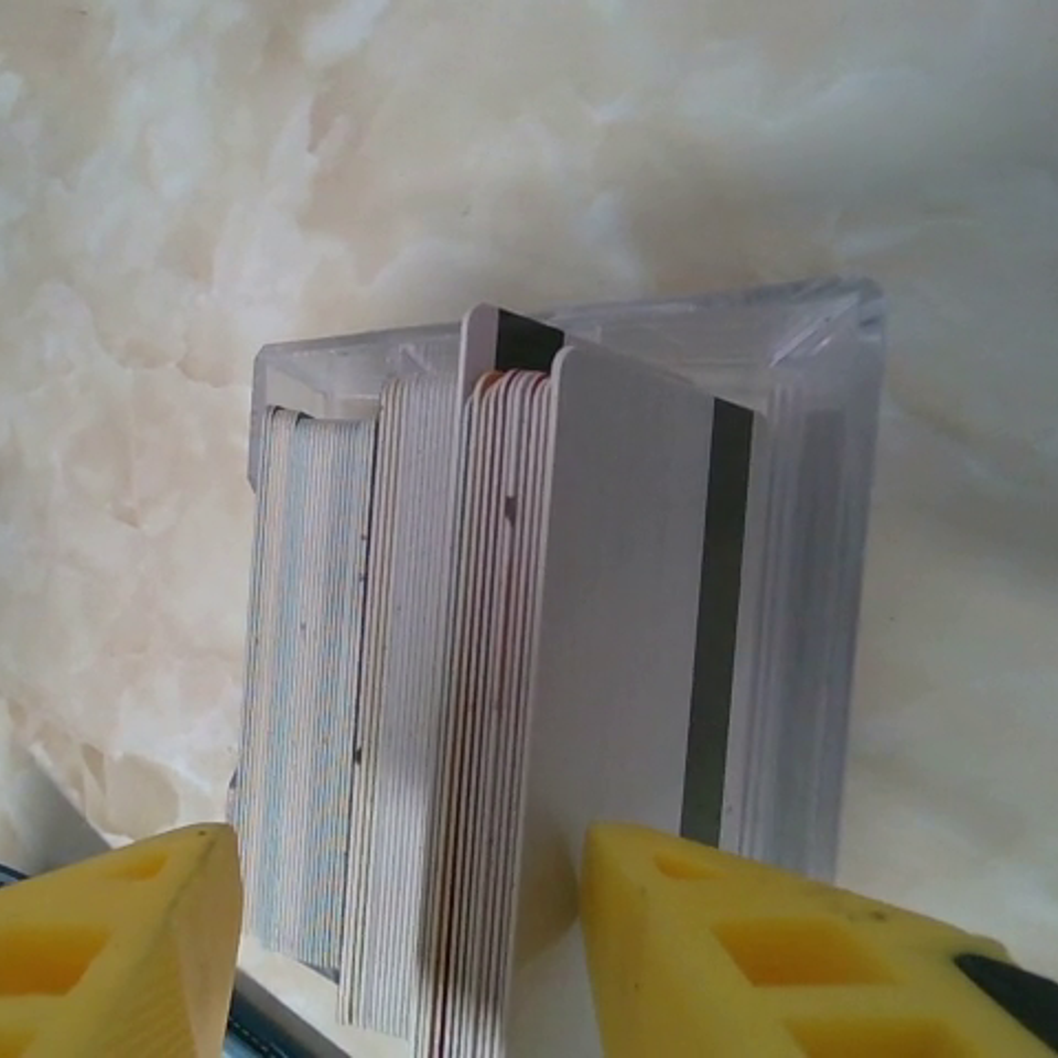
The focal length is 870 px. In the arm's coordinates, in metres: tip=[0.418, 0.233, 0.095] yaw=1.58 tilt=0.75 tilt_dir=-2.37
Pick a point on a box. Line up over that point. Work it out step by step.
Box: at (814, 441)
Going straight down, the gripper lands at: (431, 856)
Gap right in the picture ≈ 0.032 m
Gap up in the picture ≈ 0.055 m
Picture right, in the arm's axes = (cos(yaw), sin(yaw)) = (cos(1.58), sin(1.58)) = (-0.009, 1.000)
Picture up, in the arm's axes = (-sin(yaw), cos(yaw)) = (-1.000, -0.009)
Move = gap right · picture right + gap up · picture up = 0.032 · (-0.009, 1.000) + 0.055 · (-1.000, -0.009) = (-0.055, 0.032) m
New position = tip + move = (0.418, 0.233) + (-0.055, 0.032) = (0.363, 0.265) m
Distance to move = √((-0.055)² + 0.032²) = 0.064 m
Lined up to begin with (within 0.02 m)? 0.064 ≥ 0.02, so no
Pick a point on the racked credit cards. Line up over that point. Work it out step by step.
Racked credit cards: at (583, 664)
Going straight down, the gripper lands at: (431, 856)
Gap right in the picture ≈ 0.015 m
Gap up in the picture ≈ 0.022 m
Picture right, in the arm's axes = (cos(yaw), sin(yaw)) = (cos(1.58), sin(1.58)) = (-0.009, 1.000)
Picture up, in the arm's axes = (-sin(yaw), cos(yaw)) = (-1.000, -0.009)
Move = gap right · picture right + gap up · picture up = 0.015 · (-0.009, 1.000) + 0.022 · (-1.000, -0.009) = (-0.022, 0.015) m
New position = tip + move = (0.418, 0.233) + (-0.022, 0.015) = (0.396, 0.248) m
Distance to move = √((-0.022)² + 0.015²) = 0.027 m
Lined up to begin with (within 0.02 m)? 0.027 ≥ 0.02, so no
